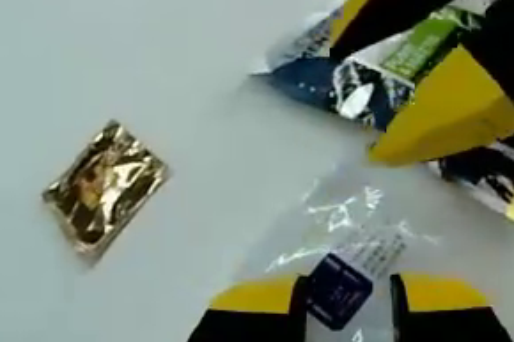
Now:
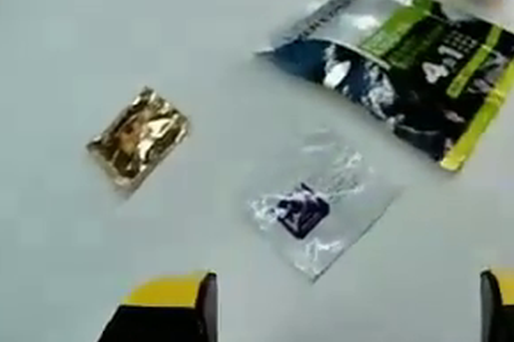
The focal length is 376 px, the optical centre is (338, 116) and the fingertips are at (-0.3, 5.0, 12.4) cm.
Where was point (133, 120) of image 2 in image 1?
[95, 163]
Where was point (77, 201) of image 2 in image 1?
[31, 270]
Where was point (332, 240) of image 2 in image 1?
[380, 330]
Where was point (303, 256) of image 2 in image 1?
out of view
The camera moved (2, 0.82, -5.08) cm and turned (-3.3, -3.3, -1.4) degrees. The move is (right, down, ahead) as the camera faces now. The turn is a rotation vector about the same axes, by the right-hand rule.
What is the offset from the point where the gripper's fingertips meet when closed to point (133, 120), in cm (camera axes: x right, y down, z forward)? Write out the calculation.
In image 1: (95, 163)
Lens distortion: too large to triangulate
Depth by eye: about 22.9 cm
Right of the camera: about -14.0 cm
Down from the camera: about 0.3 cm
Offset = (right, down, depth) - fingertips = (-14.0, 0.3, 22.9) - (-0.3, 5.0, 12.4) = (-13.7, -4.7, 10.5) cm
Between the fingers? no
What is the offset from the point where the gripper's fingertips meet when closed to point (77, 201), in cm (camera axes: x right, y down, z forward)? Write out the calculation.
In image 1: (31, 270)
Lens distortion: too large to triangulate
Depth by eye: about 19.4 cm
Right of the camera: about -16.8 cm
Down from the camera: about 5.5 cm
Offset = (right, down, depth) - fingertips = (-16.8, 5.5, 19.4) - (-0.3, 5.0, 12.4) = (-16.5, 0.5, 7.0) cm
Between the fingers? no
